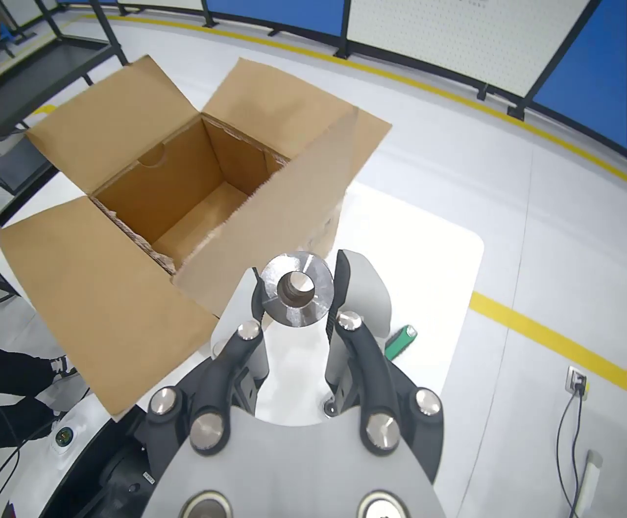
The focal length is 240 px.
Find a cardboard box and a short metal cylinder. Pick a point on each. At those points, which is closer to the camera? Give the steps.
Cardboard box: pixel (203, 189), depth: about 50.7 cm
Short metal cylinder: pixel (297, 302), depth: about 11.5 cm
Depths: 11.5 < 50.7
Closer to the camera: short metal cylinder
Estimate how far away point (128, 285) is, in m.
0.26
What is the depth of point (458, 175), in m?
1.41
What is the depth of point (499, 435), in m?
0.86
